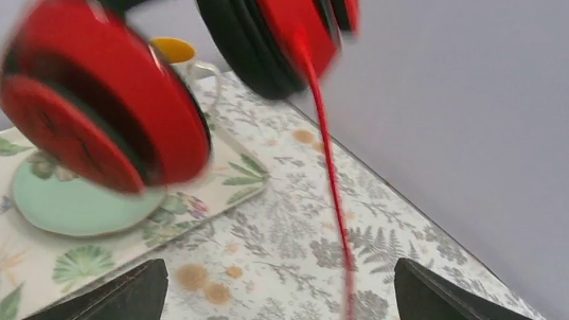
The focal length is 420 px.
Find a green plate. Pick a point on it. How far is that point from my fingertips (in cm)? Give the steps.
Where the fingertips would meet: pixel (279, 270), depth ≈ 14.9 cm
Green plate: pixel (63, 203), depth ≈ 54.2 cm
Ahead = object depth - fingertip depth = 54.2 - 14.9 = 39.3 cm
Right of the fingertips ≈ -28.7 cm
Down from the fingertips ≈ -3.6 cm
Total distance = √(ahead² + right² + down²) = √(39.3² + (-28.7)² + (-3.6)²) = 48.8 cm
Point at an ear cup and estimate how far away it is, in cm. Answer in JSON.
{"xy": [74, 45], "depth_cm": 13.2}
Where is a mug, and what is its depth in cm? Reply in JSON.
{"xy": [178, 52], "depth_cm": 66.4}
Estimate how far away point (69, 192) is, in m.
0.557
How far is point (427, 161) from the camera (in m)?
0.667
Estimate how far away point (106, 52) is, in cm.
13.2
